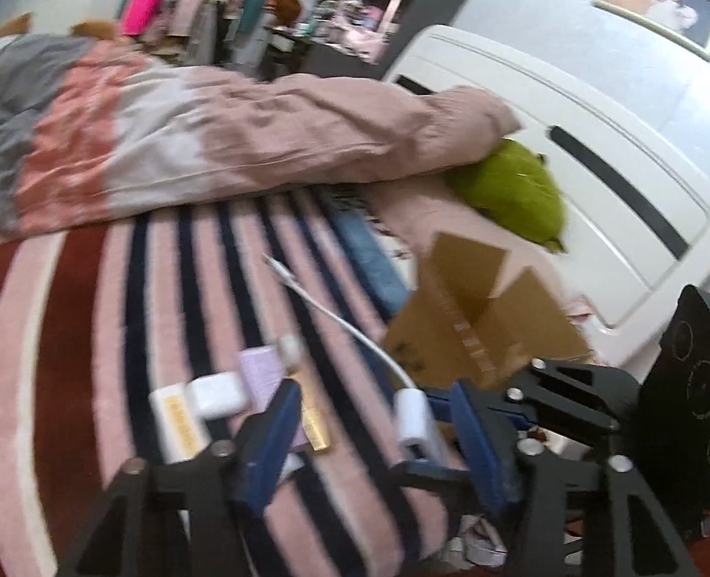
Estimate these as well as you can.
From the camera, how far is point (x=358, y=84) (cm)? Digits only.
55.3
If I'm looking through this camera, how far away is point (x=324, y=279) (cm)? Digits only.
47.1
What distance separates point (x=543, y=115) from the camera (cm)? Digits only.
76.1
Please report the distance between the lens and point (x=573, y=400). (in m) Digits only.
0.140
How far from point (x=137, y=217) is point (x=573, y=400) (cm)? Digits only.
53.8
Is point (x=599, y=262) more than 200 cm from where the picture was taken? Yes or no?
no
